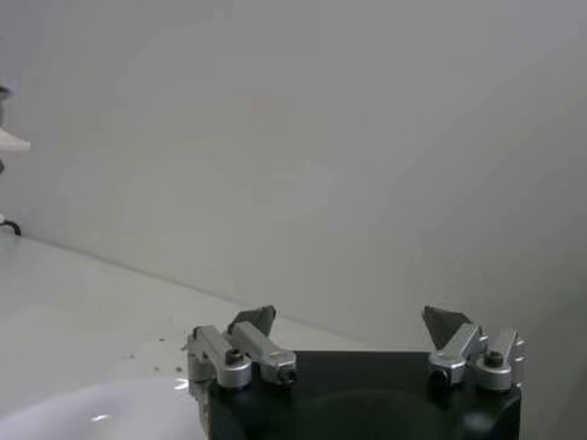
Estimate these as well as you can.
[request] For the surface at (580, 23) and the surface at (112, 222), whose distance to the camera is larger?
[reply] The surface at (112, 222)
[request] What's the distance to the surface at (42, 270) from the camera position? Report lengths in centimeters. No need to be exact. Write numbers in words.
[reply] Fifty-three centimetres
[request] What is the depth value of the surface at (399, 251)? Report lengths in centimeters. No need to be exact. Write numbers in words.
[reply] Fifty-four centimetres
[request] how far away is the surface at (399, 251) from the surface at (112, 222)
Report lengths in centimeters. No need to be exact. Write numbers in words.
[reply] Forty-three centimetres
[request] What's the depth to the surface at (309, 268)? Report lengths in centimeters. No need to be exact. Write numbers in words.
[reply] Fifty-seven centimetres
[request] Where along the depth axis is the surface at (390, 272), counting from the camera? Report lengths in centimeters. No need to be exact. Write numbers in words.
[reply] Fifty-five centimetres
